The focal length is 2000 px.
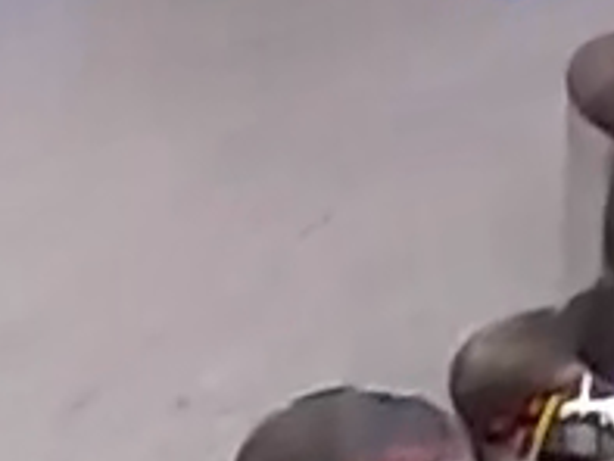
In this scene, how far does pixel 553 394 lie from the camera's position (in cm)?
108.9

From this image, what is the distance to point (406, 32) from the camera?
60.75 inches

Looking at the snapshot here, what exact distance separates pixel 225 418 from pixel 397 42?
0.405m

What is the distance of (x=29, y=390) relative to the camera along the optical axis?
134.5 cm

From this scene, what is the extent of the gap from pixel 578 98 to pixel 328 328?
12.49 inches

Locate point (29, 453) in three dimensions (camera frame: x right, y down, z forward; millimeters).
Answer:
(-170, 137, 1246)

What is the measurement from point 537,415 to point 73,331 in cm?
46.6

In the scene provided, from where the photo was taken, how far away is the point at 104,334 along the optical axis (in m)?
1.468

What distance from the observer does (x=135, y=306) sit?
1.476 metres

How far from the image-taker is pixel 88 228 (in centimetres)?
148.7

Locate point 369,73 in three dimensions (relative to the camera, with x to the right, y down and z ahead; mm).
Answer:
(48, -122, 1540)

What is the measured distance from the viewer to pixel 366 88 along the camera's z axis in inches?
60.59

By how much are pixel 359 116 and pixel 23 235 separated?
27.2 cm

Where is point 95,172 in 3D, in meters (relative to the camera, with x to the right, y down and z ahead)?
(-0.158, -0.043, 1.504)

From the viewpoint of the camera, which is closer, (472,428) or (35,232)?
(472,428)

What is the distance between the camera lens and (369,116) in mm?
1539

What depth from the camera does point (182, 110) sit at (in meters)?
1.518

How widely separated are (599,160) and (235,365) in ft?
1.173

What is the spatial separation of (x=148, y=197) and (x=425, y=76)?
0.777ft
